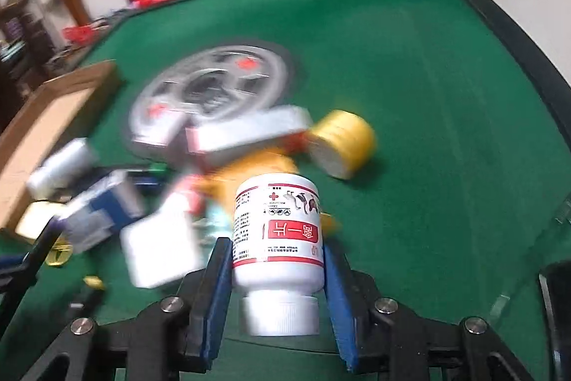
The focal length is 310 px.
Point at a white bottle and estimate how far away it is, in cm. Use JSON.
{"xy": [278, 247], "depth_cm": 9.9}
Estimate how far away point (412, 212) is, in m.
0.203
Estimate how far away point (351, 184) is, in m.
0.231
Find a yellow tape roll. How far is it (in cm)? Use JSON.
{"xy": [344, 142], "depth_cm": 21.0}
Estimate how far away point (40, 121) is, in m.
0.432
